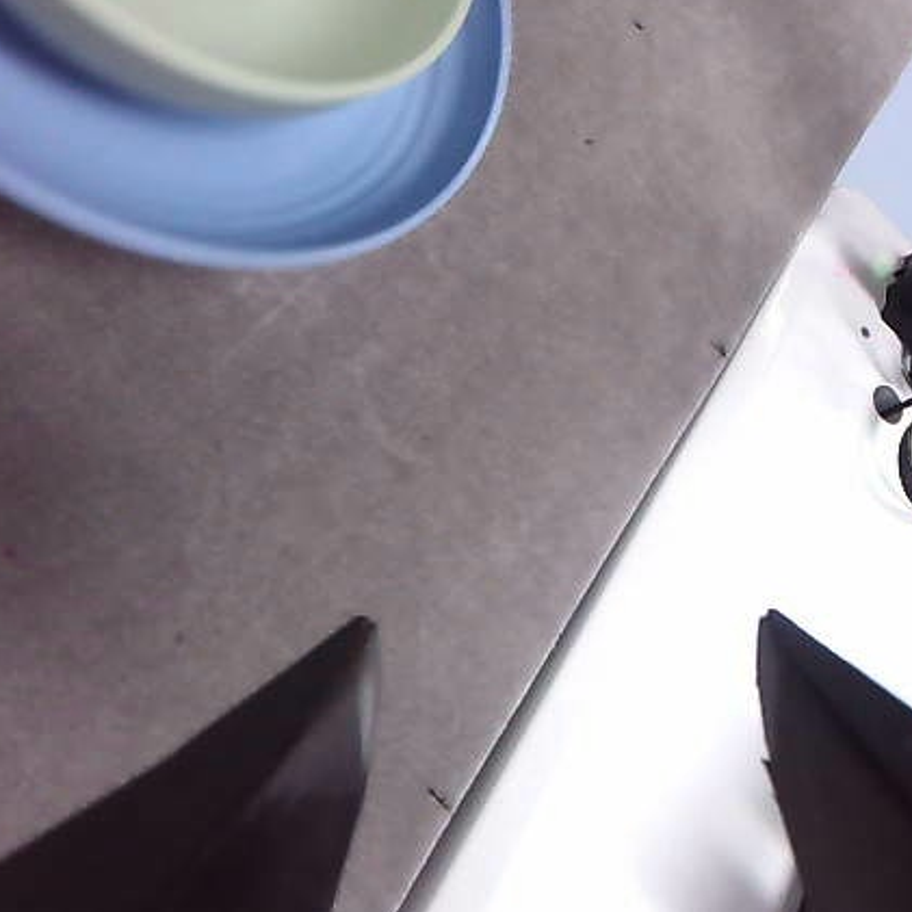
side offset from the fingertips to the plate @ (297,178) (mm; use signs: + is left) ... +93
forward gripper travel left to the plate @ (297,178) (mm) ... 233
